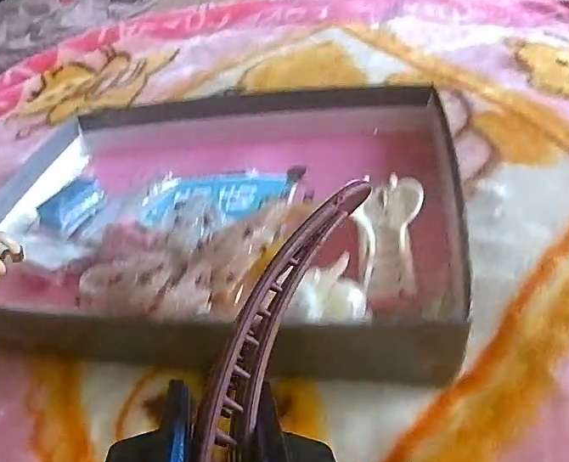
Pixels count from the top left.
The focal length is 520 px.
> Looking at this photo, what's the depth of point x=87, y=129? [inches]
~17.0 in
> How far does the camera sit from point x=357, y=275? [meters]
~0.254 m
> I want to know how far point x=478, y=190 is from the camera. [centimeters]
~31.2 cm
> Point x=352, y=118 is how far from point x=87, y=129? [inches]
~9.0 in
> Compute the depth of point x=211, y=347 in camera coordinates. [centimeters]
~22.2 cm
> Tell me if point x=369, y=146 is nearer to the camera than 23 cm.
no
